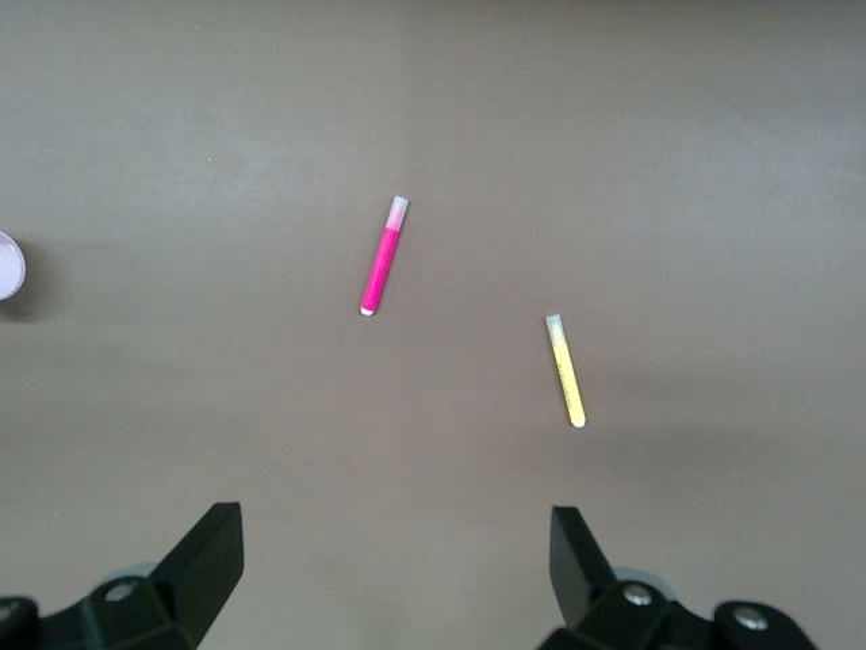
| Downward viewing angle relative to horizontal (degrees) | 82 |
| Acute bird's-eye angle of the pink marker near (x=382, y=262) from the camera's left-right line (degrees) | 73 |
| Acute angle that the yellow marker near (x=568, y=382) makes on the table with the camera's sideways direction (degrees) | 74 |
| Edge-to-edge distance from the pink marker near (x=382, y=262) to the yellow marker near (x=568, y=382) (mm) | 182 |
